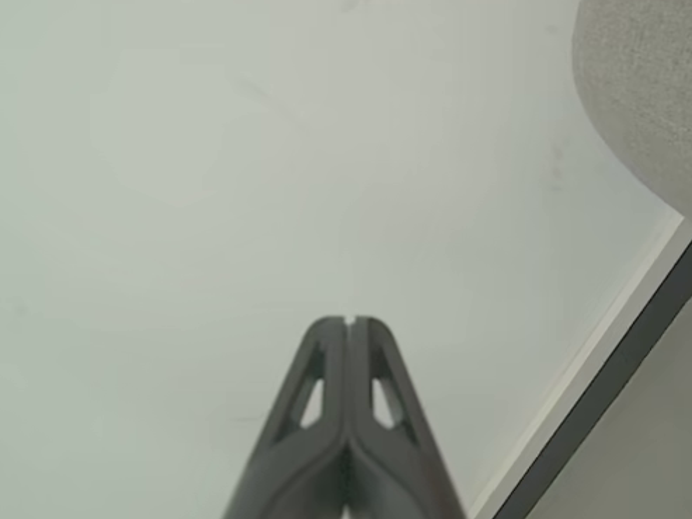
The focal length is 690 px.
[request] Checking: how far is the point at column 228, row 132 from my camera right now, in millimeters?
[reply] 584
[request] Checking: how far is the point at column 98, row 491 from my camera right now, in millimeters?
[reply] 738
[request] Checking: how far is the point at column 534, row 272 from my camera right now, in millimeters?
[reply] 666
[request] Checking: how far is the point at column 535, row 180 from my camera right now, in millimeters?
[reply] 625
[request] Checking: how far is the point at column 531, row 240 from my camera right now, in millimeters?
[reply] 651
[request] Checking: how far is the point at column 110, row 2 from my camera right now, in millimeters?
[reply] 534
